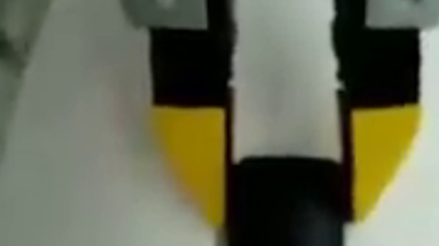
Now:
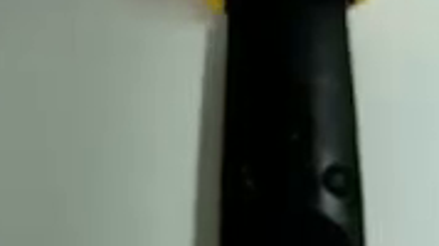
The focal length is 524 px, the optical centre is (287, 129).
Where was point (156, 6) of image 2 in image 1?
[160, 193]
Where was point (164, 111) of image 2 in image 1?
out of view
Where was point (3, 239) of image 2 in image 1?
out of view
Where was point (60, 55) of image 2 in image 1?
[68, 238]
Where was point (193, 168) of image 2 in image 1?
out of view
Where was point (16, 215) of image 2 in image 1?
out of view
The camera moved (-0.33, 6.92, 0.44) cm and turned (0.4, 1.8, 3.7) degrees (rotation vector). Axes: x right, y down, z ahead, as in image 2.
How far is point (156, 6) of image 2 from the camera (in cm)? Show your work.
Match in image 1: (160, 193)
Lens distortion: too large to triangulate
Depth ≈ 17.2 cm
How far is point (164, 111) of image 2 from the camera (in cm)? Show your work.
Match in image 1: out of view, so can't triangulate
Depth ≈ 15.7 cm
